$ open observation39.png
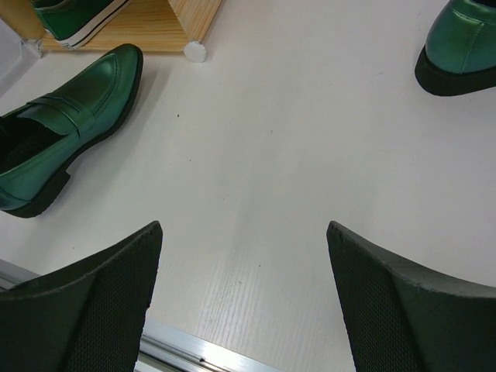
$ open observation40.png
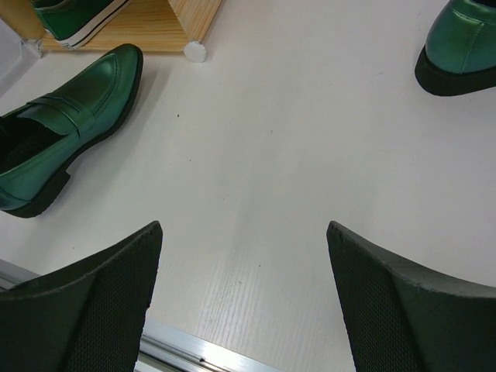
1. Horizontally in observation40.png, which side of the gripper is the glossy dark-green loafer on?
left
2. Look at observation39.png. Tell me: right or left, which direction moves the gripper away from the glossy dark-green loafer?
right
